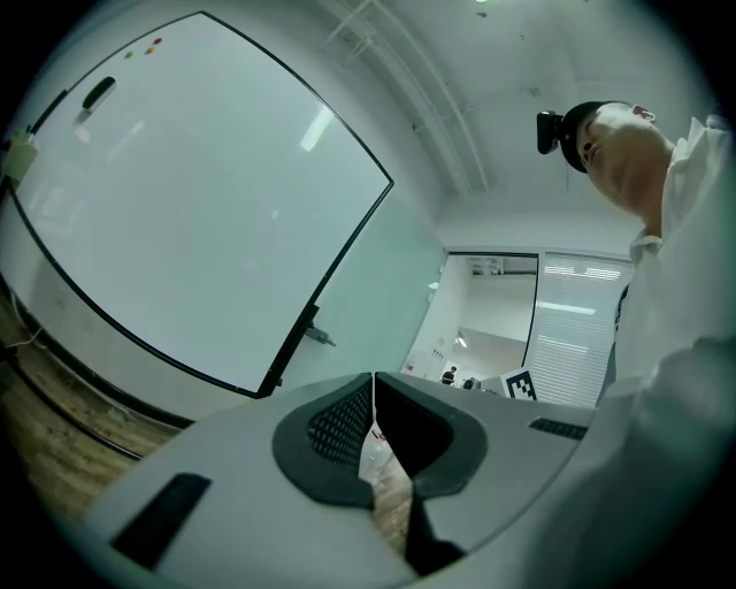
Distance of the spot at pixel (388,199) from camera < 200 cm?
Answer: Yes.
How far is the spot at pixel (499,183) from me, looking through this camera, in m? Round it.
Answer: 1.74 m.
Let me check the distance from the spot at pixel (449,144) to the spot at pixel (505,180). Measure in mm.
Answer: 919 mm.
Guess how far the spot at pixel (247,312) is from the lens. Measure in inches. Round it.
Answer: 15 in.
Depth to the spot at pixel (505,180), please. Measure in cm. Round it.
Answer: 169 cm.
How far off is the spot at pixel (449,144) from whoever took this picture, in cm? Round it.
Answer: 151 cm.
